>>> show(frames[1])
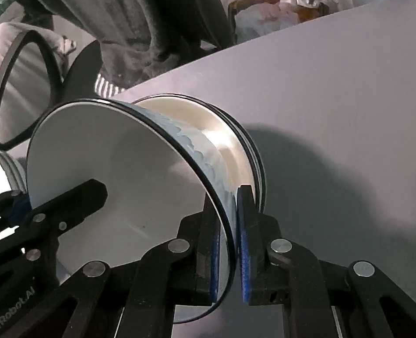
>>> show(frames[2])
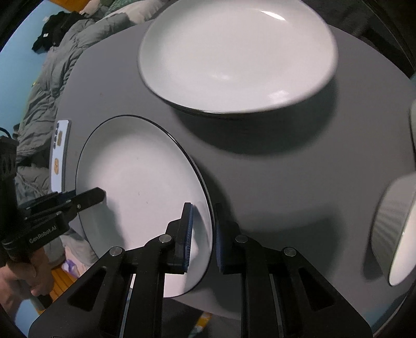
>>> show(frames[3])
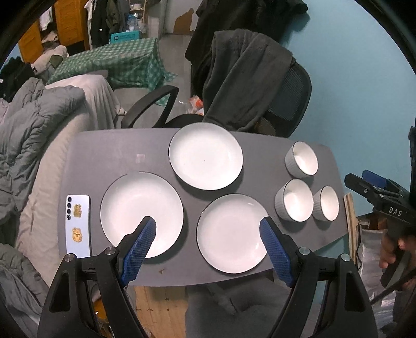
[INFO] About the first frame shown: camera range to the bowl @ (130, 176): 15.8 cm
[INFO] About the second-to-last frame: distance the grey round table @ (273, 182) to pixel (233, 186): 3.4 cm
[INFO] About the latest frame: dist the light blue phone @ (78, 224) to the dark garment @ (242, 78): 64.5 cm
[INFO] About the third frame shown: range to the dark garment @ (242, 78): 48.3 cm
